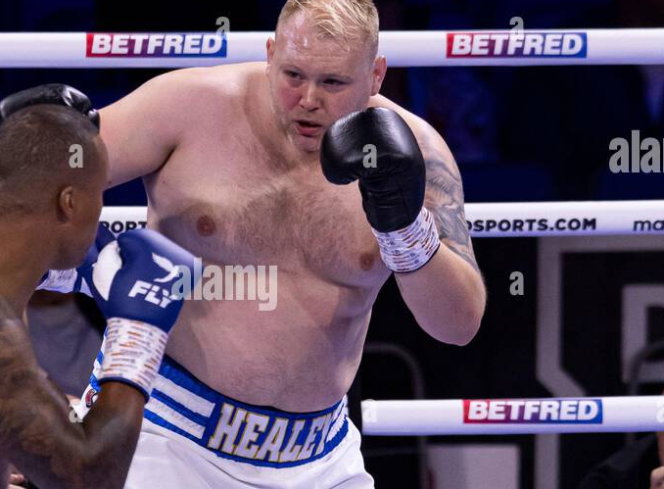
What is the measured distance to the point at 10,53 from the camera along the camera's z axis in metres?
3.29

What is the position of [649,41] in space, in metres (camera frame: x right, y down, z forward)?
(0.65, -0.42, 3.44)

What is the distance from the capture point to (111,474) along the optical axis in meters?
2.41

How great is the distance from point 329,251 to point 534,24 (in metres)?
2.53

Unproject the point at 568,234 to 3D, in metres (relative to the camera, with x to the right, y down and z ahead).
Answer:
(0.50, -0.02, 3.53)

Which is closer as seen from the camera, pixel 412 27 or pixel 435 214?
pixel 435 214

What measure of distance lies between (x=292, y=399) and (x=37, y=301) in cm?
119

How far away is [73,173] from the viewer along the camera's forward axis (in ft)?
8.13

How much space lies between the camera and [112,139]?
297 cm

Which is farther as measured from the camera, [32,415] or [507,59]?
[507,59]

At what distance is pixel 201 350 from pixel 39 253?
0.59 meters

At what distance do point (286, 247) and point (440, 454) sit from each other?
136 centimetres

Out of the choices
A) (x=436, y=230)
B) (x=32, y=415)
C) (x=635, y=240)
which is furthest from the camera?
(x=635, y=240)

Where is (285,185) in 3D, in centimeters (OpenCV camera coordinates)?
(-9, -11, 304)

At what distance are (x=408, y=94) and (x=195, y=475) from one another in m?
2.43

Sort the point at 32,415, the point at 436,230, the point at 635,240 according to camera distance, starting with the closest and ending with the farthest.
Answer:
the point at 32,415
the point at 436,230
the point at 635,240

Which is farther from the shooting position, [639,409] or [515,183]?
[515,183]

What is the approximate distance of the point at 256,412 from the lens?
2966 millimetres

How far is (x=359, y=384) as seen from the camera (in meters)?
4.17

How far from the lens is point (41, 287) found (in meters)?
2.81

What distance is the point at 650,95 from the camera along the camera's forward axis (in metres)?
4.97

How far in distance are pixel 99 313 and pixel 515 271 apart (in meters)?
1.05

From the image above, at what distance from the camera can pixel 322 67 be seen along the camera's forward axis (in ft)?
9.65
